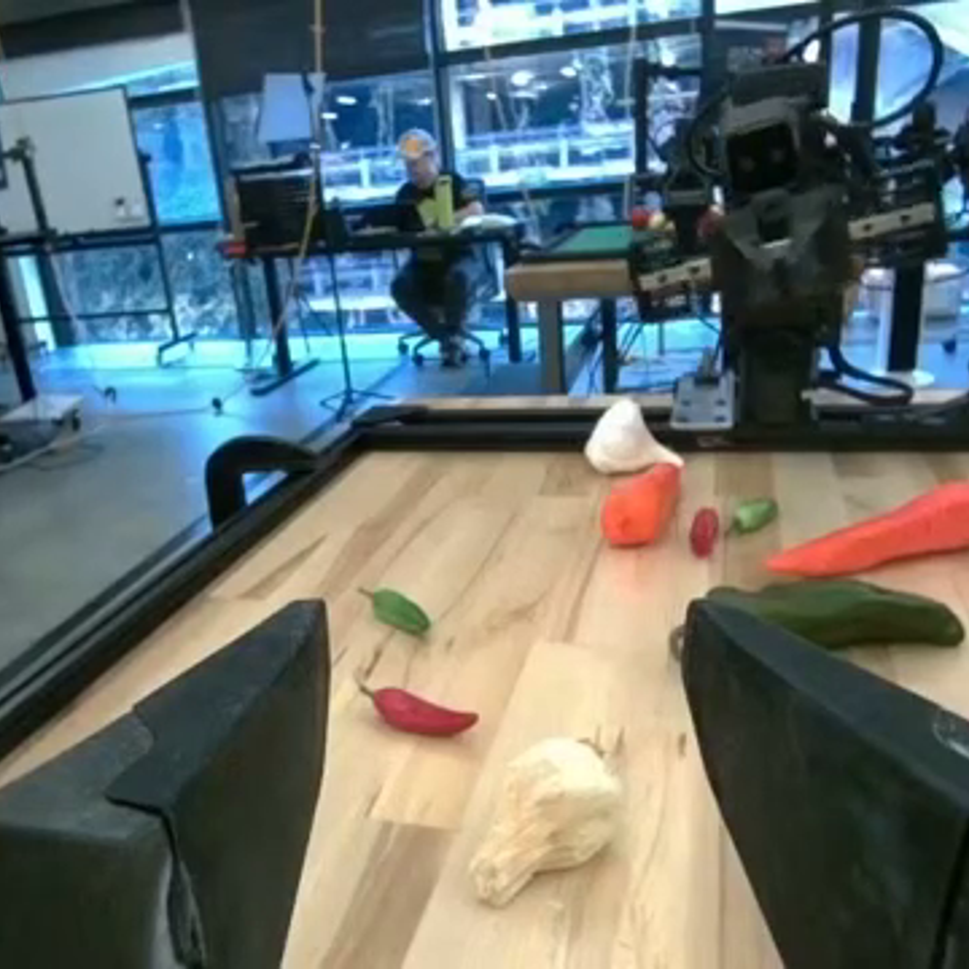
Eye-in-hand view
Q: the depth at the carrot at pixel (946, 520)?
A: 0.500 m
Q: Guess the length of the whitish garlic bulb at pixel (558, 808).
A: 0.059 m
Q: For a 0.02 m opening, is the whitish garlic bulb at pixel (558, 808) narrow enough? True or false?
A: False
